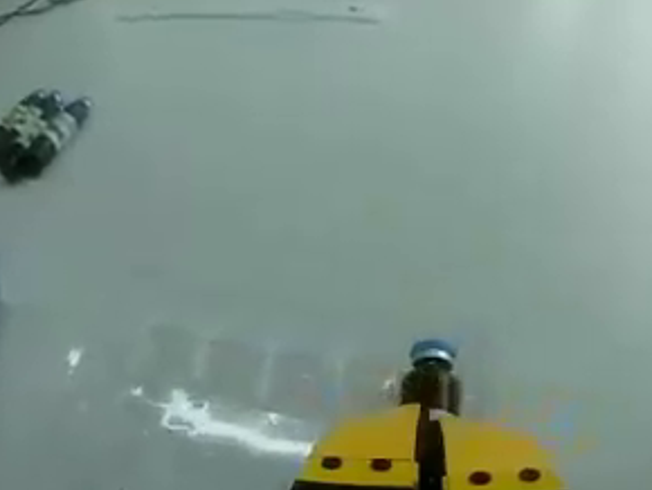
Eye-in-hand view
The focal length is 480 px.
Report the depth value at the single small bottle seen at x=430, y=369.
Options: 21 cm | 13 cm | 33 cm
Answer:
13 cm
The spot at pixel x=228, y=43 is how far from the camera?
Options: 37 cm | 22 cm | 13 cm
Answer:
37 cm
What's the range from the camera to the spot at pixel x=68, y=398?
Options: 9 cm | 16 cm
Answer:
16 cm
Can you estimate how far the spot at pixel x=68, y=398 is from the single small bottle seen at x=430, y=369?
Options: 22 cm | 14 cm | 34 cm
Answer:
14 cm
